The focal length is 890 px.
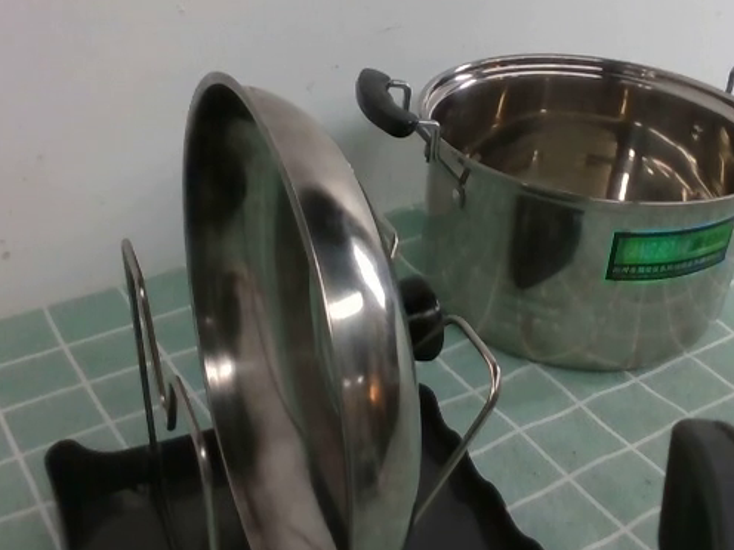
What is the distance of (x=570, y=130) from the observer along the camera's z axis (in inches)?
25.87

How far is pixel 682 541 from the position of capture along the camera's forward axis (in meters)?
0.104

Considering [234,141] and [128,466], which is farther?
[128,466]

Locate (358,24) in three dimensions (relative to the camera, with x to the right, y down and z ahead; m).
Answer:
(-0.006, -0.173, 0.613)

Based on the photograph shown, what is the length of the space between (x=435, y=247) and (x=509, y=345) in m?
0.082

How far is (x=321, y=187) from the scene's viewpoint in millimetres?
278

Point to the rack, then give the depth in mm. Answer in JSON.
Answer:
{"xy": [483, 543], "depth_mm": 456}

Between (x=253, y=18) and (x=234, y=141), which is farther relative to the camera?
(x=253, y=18)

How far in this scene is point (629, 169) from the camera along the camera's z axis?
2.173ft

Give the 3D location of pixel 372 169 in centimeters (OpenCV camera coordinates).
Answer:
(0.4, -8.2, 69.0)

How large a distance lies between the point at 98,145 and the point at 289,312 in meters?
0.218

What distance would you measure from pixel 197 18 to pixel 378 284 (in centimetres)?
34.1

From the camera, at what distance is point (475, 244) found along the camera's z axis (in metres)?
0.553

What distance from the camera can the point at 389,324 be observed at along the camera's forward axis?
272 mm

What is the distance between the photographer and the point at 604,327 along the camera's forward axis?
0.532 m

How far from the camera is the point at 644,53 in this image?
2.568 ft

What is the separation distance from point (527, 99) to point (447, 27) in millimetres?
80
